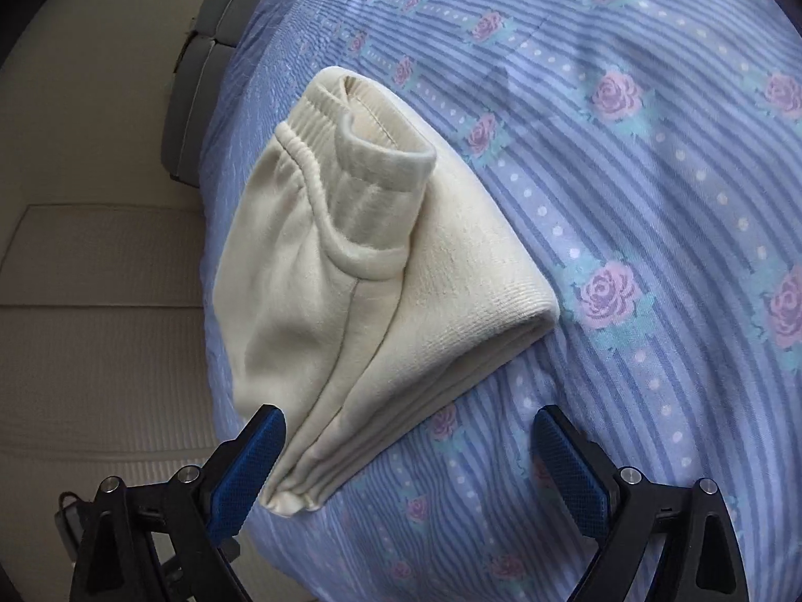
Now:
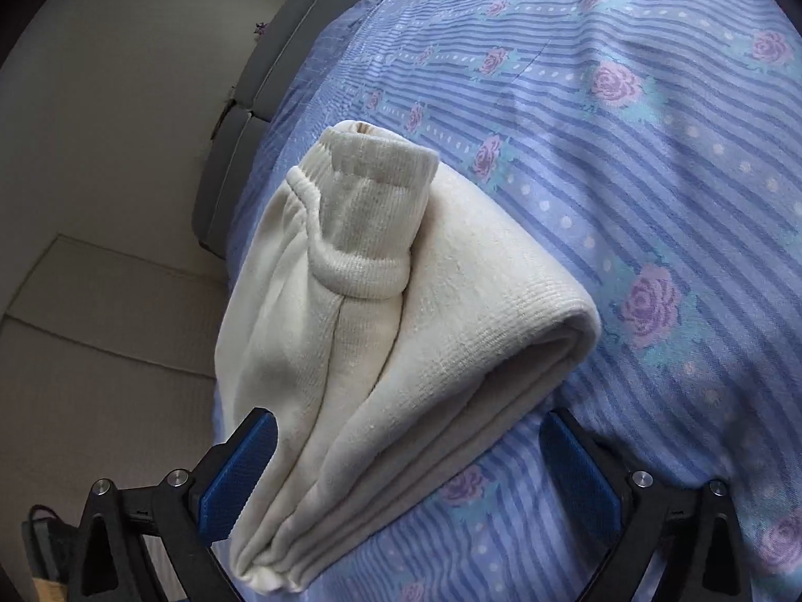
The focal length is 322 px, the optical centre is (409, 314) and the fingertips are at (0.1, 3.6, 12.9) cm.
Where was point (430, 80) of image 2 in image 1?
[419, 33]
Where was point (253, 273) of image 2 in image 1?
[247, 224]
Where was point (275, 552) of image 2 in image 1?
[297, 478]
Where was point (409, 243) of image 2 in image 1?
[410, 231]
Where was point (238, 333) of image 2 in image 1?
[237, 281]
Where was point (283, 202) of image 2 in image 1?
[275, 159]
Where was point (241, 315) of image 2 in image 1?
[239, 264]
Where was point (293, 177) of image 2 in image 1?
[283, 135]
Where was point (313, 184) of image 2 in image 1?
[305, 145]
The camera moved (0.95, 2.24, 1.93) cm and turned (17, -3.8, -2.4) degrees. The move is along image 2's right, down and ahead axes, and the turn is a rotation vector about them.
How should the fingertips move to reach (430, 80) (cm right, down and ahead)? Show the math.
Same point in image 1: (419, 33)
Lens distortion: too large to triangulate
Depth by eye ≈ 15.7 cm
Right of the camera ≈ 1.3 cm
Down from the camera ≈ -14.2 cm
From the fingertips = (right, down, depth) - fingertips = (1.3, -14.2, 15.7) - (0.1, 3.6, 12.9) = (1.2, -17.8, 2.8) cm
Would the fingertips close on that exact spot? no
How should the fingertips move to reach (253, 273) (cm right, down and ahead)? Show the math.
Same point in image 1: (247, 224)
Lens distortion: too large to triangulate
Depth by eye ≈ 20.7 cm
Right of the camera ≈ -11.1 cm
Down from the camera ≈ -2.9 cm
From the fingertips = (right, down, depth) - fingertips = (-11.1, -2.9, 20.7) - (0.1, 3.6, 12.9) = (-11.2, -6.5, 7.8) cm
Would the fingertips close on that exact spot? no
